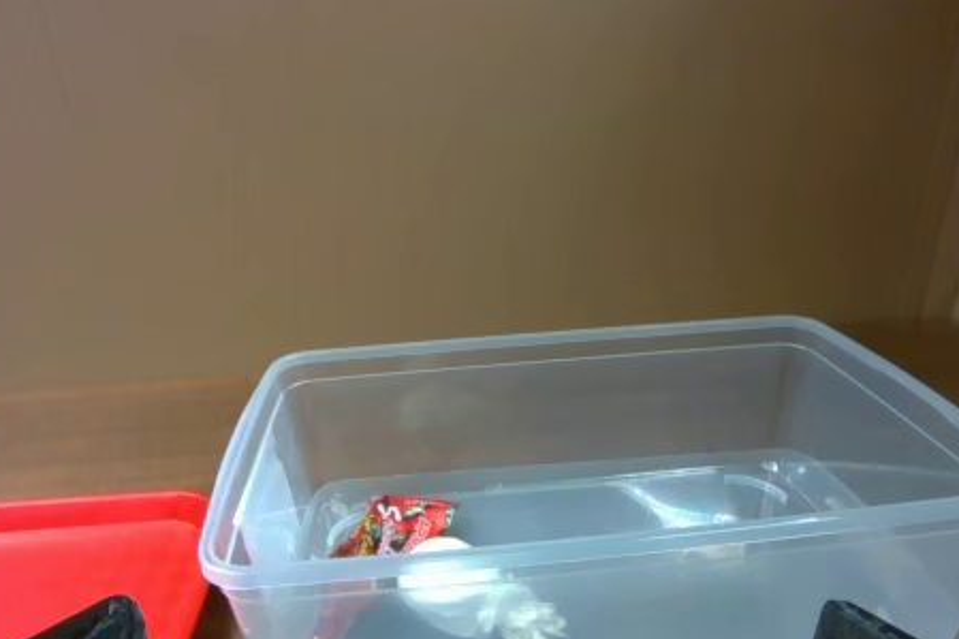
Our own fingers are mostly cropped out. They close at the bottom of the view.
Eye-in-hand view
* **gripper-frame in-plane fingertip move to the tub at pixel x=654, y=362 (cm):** right by 10, then down by 9
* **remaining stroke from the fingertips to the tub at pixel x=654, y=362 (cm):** 29
